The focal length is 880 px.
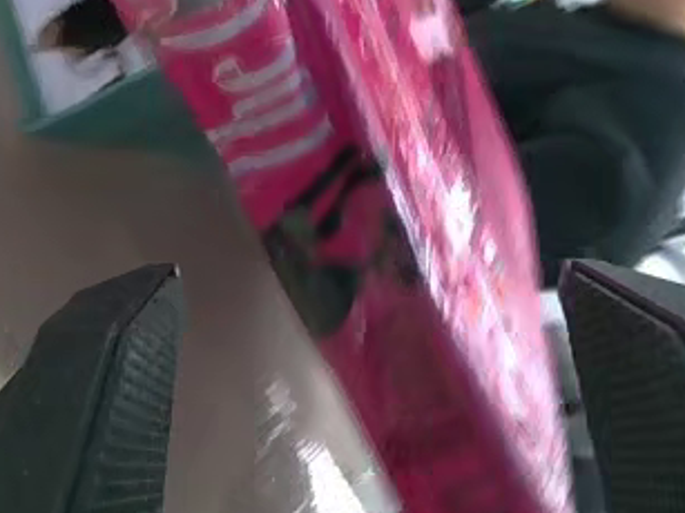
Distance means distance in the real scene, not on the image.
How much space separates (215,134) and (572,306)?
0.048 m

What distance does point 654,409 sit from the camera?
8.0 centimetres

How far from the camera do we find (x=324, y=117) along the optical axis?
106mm

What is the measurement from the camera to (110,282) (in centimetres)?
10.6

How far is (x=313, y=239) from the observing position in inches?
4.53

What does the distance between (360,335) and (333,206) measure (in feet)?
0.066

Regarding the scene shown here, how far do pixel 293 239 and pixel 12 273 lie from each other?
0.131ft

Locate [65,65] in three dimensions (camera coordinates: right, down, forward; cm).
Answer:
(-4.4, -3.0, 13.7)

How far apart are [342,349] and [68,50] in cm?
6.4

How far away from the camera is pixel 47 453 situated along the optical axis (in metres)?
0.069

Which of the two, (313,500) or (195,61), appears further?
(313,500)

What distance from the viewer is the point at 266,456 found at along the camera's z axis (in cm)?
17.9

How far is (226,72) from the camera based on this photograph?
0.332 ft

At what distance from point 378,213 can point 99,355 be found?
44 mm

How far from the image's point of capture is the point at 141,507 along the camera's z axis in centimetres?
8.3

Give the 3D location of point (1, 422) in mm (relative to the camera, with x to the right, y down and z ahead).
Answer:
(-29, 14, 74)

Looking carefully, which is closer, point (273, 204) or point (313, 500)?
point (273, 204)

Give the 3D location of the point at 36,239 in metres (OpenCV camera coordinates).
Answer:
(-0.045, -0.002, 0.128)

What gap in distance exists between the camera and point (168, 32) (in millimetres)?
99

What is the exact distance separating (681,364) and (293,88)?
53mm
